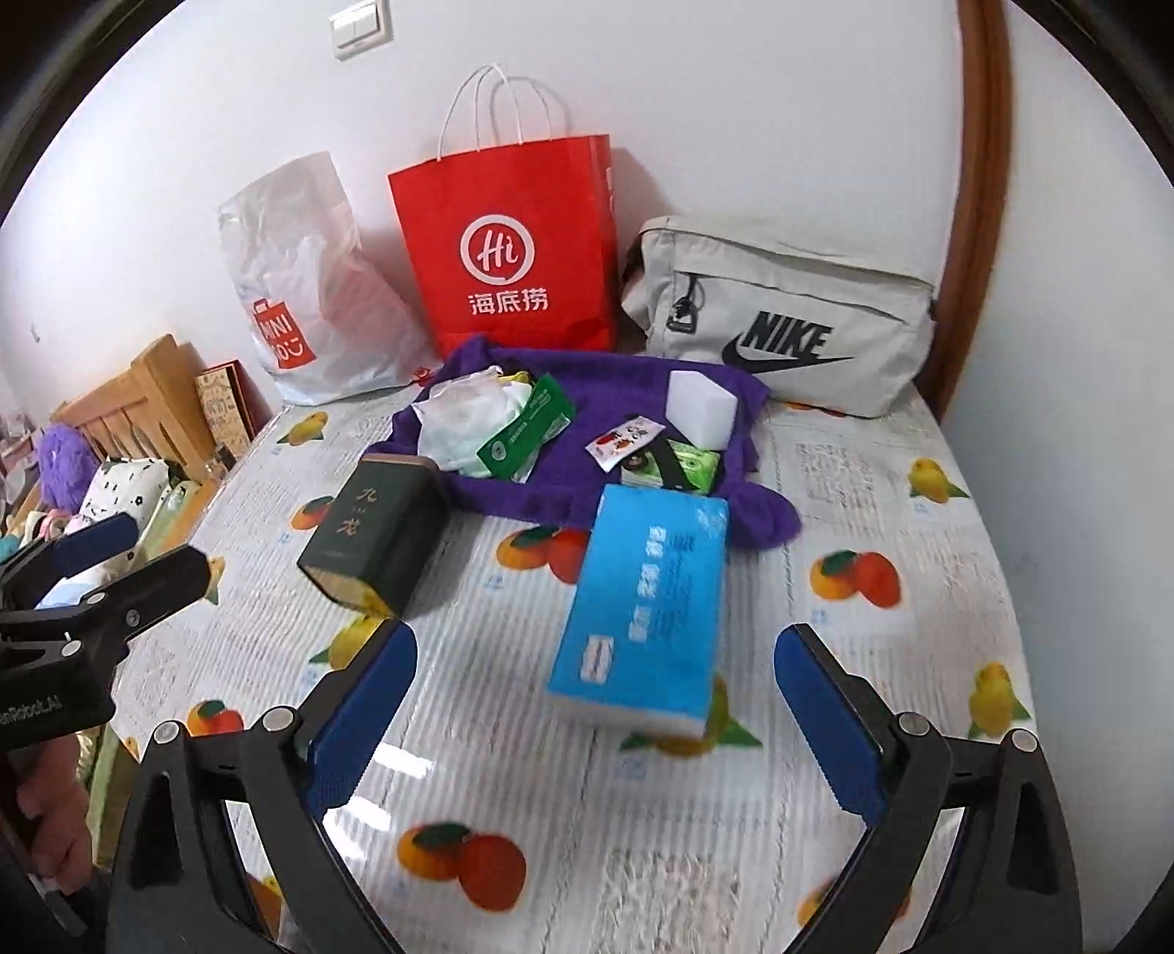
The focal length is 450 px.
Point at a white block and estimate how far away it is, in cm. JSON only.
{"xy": [703, 409], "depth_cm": 37.0}
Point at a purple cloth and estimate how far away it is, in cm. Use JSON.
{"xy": [609, 389], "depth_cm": 48.5}
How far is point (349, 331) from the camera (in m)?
0.45
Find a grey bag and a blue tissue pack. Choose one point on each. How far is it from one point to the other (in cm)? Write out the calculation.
Grey bag: pixel (837, 332), depth ≈ 39.4 cm
Blue tissue pack: pixel (637, 650), depth ≈ 23.1 cm
Offset across the image ≈ 33.7 cm
Depth offset = 39.4 − 23.1 = 16.3 cm
Total distance = √(offset across the image² + depth offset²) = √(33.7² + 16.3²) = 37.4 cm
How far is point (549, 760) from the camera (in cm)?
24.3
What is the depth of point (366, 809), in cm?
21.5
